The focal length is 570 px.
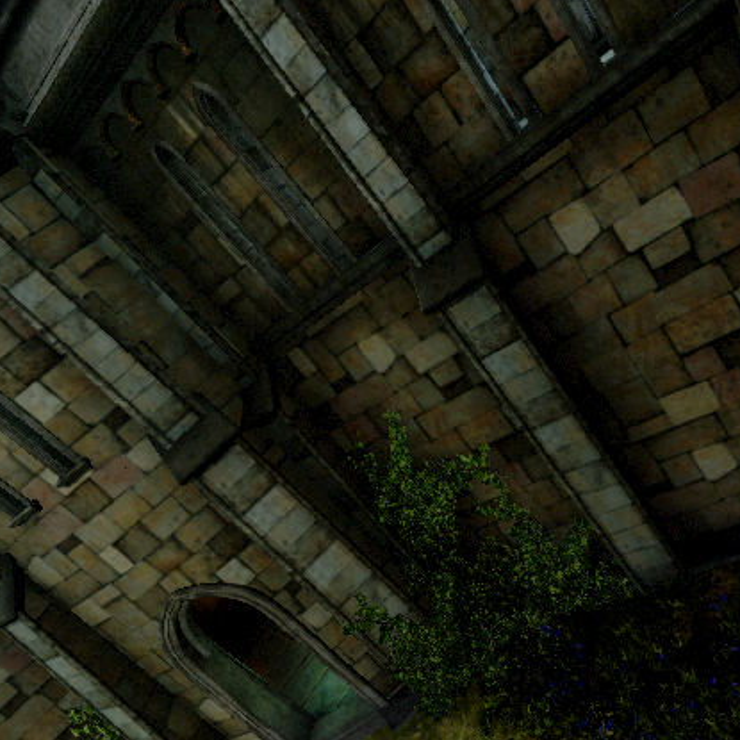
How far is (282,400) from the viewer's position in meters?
8.60

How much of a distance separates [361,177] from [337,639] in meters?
6.84

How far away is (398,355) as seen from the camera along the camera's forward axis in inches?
309

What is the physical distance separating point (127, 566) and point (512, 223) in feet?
23.5

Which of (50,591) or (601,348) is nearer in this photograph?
(601,348)

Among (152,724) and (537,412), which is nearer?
(537,412)

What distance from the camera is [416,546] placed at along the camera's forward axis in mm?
8919

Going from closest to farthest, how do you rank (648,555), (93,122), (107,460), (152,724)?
(648,555), (93,122), (107,460), (152,724)

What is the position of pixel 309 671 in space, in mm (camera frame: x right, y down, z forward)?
(-1265, 6506, 11935)

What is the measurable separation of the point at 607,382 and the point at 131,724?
9031 mm

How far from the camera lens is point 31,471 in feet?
27.0

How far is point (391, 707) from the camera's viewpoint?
353 inches

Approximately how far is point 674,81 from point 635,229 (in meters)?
1.36

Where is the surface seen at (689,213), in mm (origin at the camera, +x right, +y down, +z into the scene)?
(3316, -1610, 5707)

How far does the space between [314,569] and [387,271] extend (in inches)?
169

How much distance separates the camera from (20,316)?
785 centimetres

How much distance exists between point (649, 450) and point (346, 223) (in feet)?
15.8

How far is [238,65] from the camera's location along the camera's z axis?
6.76 m

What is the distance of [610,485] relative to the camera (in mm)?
6885

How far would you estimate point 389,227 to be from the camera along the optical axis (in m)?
6.60

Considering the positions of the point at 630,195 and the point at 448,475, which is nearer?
the point at 630,195

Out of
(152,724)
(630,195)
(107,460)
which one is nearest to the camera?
(630,195)

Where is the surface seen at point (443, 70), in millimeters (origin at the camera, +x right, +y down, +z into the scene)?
(786, -2993, 6054)
